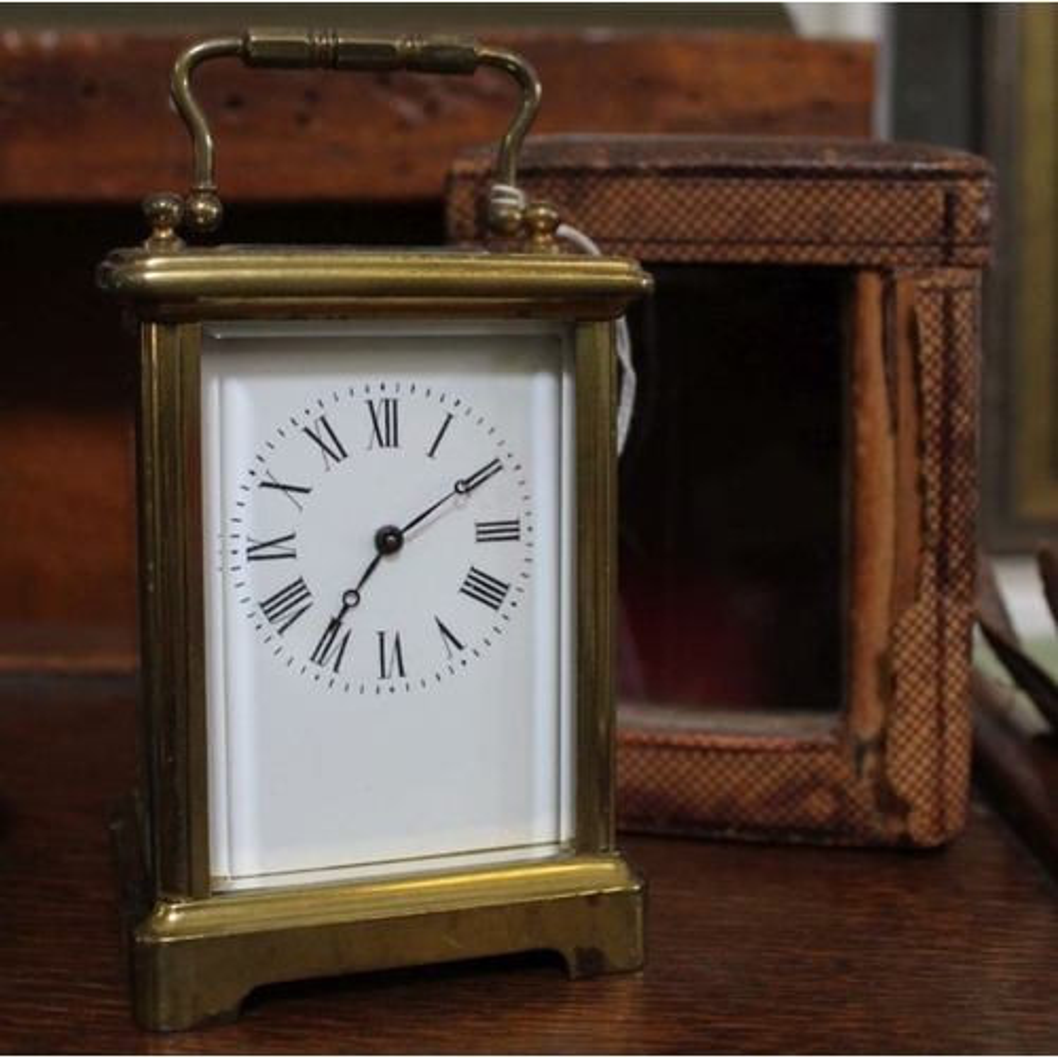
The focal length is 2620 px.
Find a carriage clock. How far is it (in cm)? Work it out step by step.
Position in the image: (371, 589)
Opposite edges: (371, 39), (371, 961)
Size in pixels = 961 - 39 = 922 px
True size ≈ 14.5 cm
Distance = focal length * true size / size in pixels = 2620 * 14.5 / 922 = 41.2 cm
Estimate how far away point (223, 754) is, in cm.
40.8
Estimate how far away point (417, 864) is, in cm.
41.9
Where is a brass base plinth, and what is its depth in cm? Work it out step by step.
Position in the image: (369, 927)
Opposite edges: (132, 949), (644, 906)
Size in pixels = sqrt((644 - 132)^2 + (949 - 906)^2) = 514 px
True size ≈ 8.0 cm
Distance = focal length * true size / size in pixels = 2620 * 8.0 / 514 = 40.8 cm
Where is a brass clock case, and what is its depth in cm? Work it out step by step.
Position in the image: (170, 470)
Opposite edges: (341, 972), (348, 248)
Size in pixels = sqrt((348 - 341)^2 + (972 - 248)^2) = 724 px
True size ≈ 11.1 cm
Distance = focal length * true size / size in pixels = 2620 * 11.1 / 724 = 40.2 cm
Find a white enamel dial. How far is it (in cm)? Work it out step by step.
Position in the image: (386, 597)
Opposite edges: (381, 872), (394, 326)
Size in pixels = sqrt((394 - 381)^2 + (872 - 326)^2) = 546 px
True size ≈ 8.6 cm
Distance = focal length * true size / size in pixels = 2620 * 8.6 / 546 = 41.3 cm
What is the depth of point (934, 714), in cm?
47.6
